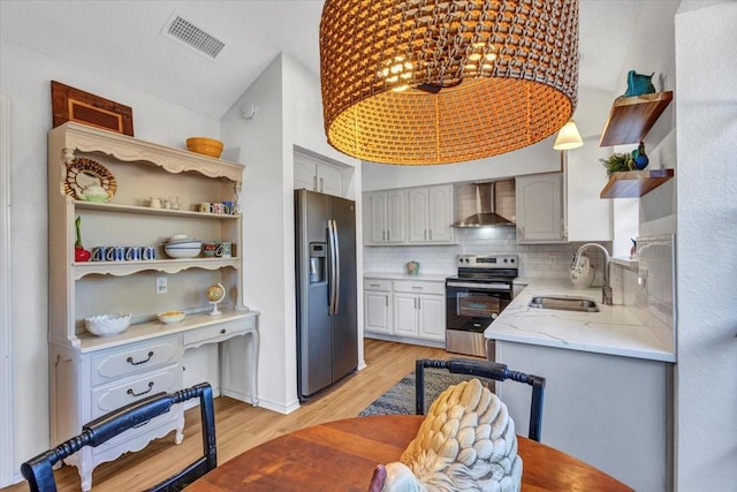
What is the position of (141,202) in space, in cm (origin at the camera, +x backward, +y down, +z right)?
(-262, -33, -170)

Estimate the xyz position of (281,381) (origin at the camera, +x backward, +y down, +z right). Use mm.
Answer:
(-2811, 1088, -696)

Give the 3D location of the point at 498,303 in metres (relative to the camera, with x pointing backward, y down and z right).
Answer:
(-3.96, 0.65, 1.46)

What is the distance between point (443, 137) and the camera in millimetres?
1017

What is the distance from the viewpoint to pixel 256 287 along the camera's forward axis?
2.96 metres

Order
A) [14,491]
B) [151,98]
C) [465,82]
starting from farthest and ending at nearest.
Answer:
[151,98] > [14,491] > [465,82]

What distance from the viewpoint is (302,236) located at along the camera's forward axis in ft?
9.43

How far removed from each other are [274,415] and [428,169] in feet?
11.0

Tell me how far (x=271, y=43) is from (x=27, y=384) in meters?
2.77

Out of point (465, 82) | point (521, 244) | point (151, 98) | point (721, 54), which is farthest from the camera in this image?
point (521, 244)

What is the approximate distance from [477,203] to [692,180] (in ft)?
10.4

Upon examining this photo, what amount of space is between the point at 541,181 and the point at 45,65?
14.3ft

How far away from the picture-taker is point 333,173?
11.9 ft

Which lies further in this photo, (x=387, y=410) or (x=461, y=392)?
(x=387, y=410)

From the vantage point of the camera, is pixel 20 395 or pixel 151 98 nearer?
pixel 20 395

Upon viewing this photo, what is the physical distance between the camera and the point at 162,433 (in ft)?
7.38

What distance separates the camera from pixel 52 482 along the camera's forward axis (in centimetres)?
75

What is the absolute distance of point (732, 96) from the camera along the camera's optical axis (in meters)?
1.32

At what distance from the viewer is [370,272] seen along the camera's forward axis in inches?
209

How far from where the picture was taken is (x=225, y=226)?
3.12 m

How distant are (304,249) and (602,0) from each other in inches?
97.2

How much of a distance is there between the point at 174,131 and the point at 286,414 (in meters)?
2.43
